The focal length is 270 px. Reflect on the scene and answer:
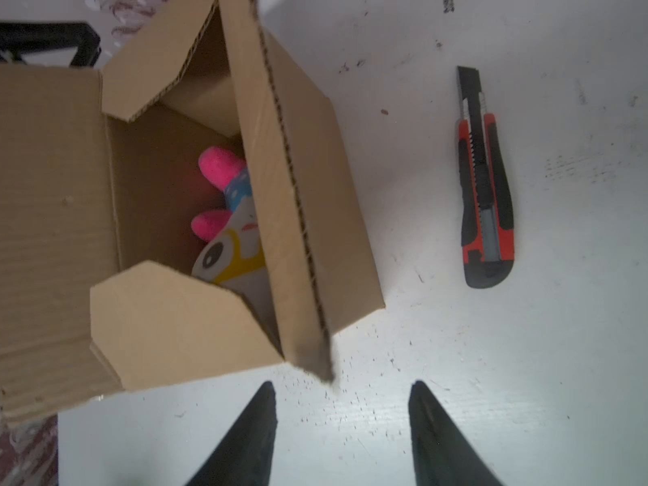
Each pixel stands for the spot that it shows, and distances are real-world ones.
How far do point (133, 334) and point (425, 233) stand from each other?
0.23 metres

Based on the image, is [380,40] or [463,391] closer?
[463,391]

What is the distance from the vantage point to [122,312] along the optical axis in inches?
6.02

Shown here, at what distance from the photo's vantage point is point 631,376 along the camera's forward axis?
0.18 meters

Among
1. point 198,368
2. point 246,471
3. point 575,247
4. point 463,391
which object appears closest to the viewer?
point 246,471

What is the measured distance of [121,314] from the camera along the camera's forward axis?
154 millimetres

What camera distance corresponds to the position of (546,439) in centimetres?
20.3

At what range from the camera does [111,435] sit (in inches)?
18.88

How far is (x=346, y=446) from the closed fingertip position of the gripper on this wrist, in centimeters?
23.9

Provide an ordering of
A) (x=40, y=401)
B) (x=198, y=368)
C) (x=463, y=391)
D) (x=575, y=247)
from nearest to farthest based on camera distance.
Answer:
(x=198, y=368) → (x=40, y=401) → (x=575, y=247) → (x=463, y=391)

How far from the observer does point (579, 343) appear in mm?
196

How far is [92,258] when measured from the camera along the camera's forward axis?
200mm

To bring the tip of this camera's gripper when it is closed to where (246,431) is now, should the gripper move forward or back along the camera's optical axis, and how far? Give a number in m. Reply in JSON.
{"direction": "back", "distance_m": 0.022}

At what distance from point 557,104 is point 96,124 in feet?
1.21

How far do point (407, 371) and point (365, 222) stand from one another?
0.467 feet

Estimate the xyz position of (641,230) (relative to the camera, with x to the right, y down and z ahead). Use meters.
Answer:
(0.234, -0.009, 0.182)

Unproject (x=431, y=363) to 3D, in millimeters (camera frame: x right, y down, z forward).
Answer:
(100, 105, 247)

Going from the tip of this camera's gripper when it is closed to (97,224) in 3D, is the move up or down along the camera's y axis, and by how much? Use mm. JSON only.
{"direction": "up", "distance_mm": 61}

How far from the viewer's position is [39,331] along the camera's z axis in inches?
7.22

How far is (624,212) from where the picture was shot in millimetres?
187

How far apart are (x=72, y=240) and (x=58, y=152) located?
6.3cm

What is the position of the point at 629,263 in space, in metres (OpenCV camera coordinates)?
(0.227, 0.014, 0.184)

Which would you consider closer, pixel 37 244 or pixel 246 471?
pixel 246 471

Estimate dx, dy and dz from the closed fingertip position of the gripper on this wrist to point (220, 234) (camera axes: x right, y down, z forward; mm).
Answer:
(-85, -55, 122)

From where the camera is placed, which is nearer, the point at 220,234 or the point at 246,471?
the point at 246,471

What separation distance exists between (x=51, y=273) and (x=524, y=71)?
1.272 feet

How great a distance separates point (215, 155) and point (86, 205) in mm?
109
